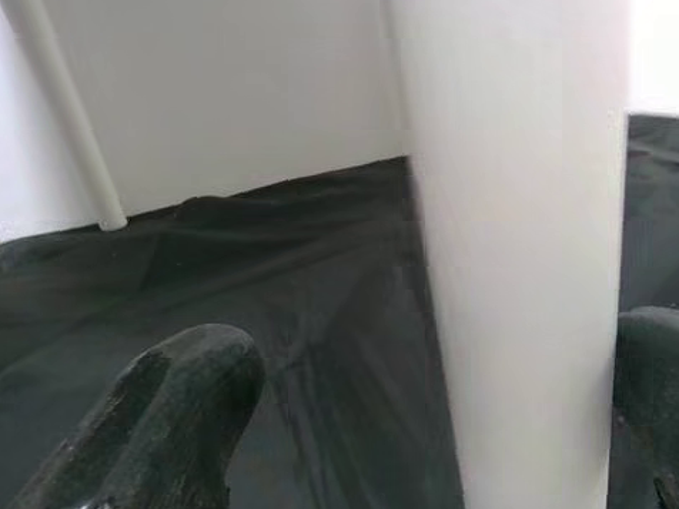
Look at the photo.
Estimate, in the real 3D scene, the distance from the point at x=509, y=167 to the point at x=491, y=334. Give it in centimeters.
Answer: 2.5 cm
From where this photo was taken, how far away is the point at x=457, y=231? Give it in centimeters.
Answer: 8.0 cm
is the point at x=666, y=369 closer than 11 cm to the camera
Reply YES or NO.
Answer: YES
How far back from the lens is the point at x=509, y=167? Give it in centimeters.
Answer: 7.3 cm
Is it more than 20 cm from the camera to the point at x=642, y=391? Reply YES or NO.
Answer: NO
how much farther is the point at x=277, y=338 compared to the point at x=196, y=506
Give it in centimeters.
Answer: 19.8 cm
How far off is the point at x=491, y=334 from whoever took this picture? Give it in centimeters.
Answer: 8.3 cm
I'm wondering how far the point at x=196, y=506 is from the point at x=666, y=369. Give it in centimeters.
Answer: 6.4 cm
